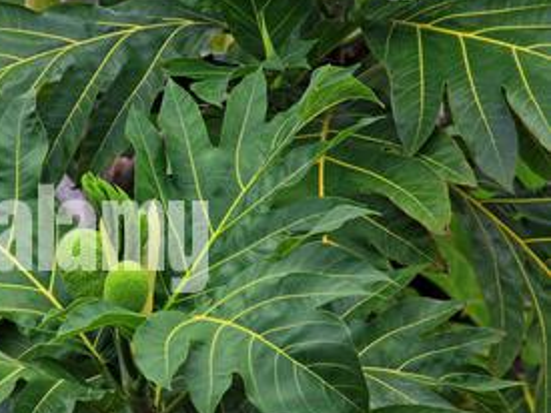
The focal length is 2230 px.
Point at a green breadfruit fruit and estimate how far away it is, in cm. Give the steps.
Pixel: (83, 263)
Edge pixels: (79, 229), (85, 297)
Apparent span = sqrt((85 - 79)**2 + (297 - 229)**2) = 68 px
Actual span ~ 8.7 cm
Distance from the camera = focal length * actual span / apparent span = 2230 * 8.7 / 68 = 285.3 cm
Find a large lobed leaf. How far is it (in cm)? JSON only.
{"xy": [47, 67], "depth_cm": 341.3}
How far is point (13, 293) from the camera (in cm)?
295.1
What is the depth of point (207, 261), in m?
2.901
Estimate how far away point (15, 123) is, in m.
3.040
